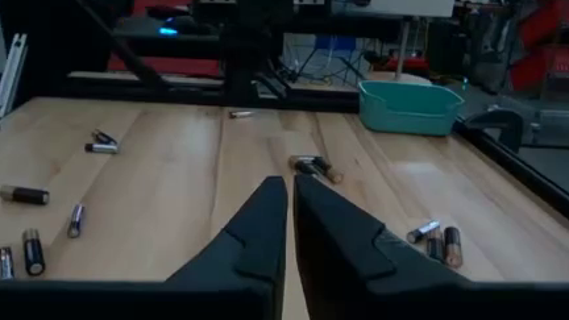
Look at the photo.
From the camera's view, the small battery at 33,250 is located, with respect to the hand, on the left.
To align with the gripper, the dark battery at 12,194 must be shifted in the image frame to the right.
Gripper direction (vertical, image) to get away from the dark battery at 12,194: up.
Toward the small battery at 33,250, the dark battery at 12,194 must move in the image in this vertical direction: down.
